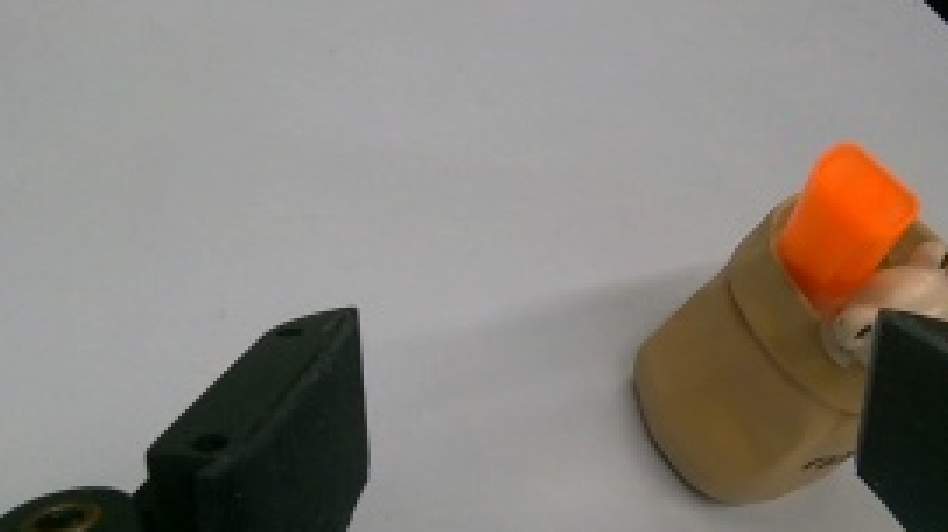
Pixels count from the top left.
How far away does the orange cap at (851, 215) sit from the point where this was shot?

166 mm

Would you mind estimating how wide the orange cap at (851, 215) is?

23 mm

